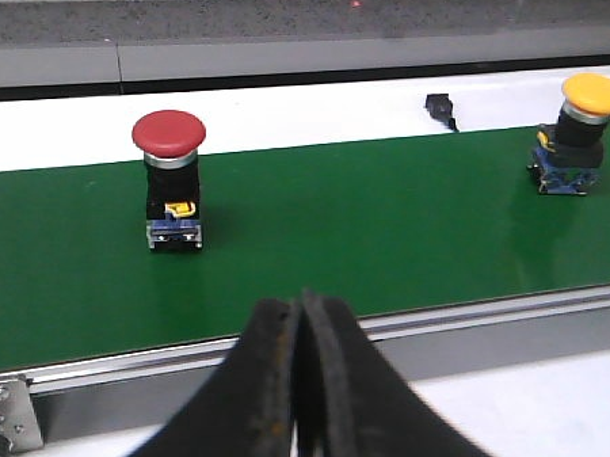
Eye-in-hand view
[INFO] camera range to the spot at <598, 212>: 43.2 centimetres.
[INFO] lens-to-spot at <495, 364> distance: 43.1 centimetres.
[INFO] the spot at <170, 133> observed depth: 34.3 centimetres.
